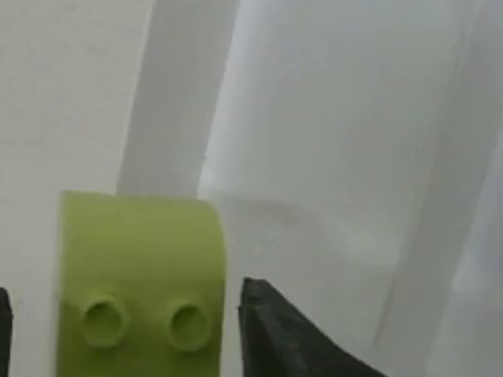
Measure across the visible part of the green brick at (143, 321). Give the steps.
Actual span ≈ 2.9 cm
Edge pixels: (59, 318), (220, 324)
Span in pixels = √((220 − 59)² + (324 − 318)²) = 161 px
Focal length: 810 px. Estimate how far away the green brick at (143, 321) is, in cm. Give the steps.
Depth = focal length × actual span ÷ span in pixels = 810 × 2.9 ÷ 161 = 14.6 cm
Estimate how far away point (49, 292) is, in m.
0.29
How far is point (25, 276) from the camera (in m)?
0.30
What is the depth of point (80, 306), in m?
0.15
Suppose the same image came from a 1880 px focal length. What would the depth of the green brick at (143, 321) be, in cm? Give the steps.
Depth = focal length × actual span ÷ span in pixels = 1880 × 2.9 ÷ 161 = 33.9 cm
